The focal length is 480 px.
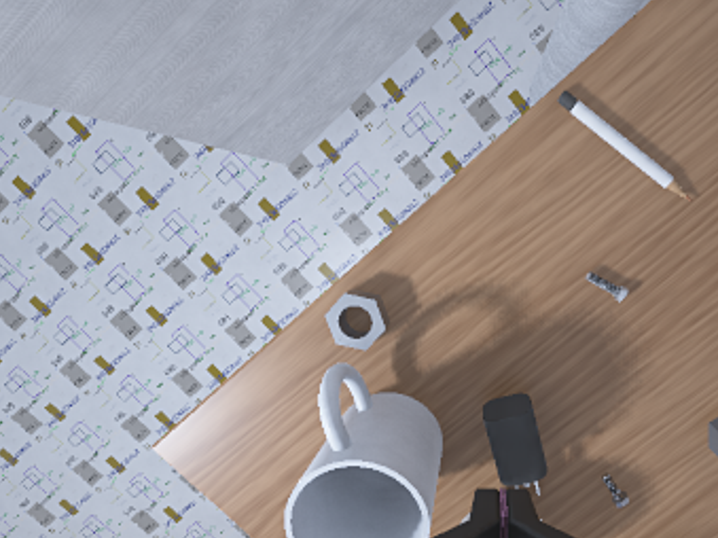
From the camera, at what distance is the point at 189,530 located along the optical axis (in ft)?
4.876

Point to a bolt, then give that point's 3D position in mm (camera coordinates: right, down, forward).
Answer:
(606, 287), at (152, 10, 264)

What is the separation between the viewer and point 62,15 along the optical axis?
1.836ft

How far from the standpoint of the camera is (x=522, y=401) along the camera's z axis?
27.6 cm

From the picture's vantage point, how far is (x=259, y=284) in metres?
1.337

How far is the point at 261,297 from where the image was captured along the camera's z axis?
1.340 m

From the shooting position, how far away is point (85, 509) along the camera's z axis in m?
1.553

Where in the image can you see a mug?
(359,503)

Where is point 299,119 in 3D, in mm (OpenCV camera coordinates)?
(-97, -297, 1102)

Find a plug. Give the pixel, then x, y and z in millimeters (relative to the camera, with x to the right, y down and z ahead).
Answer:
(515, 441), at (94, 104, 261)

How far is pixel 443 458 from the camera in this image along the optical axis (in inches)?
12.20

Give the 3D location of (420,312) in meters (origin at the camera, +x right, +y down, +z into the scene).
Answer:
(0.042, 0.029, 0.302)

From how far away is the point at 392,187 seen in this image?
48.10 inches

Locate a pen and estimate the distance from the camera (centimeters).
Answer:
(619, 142), 25.4 centimeters

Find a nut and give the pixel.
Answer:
(342, 323)
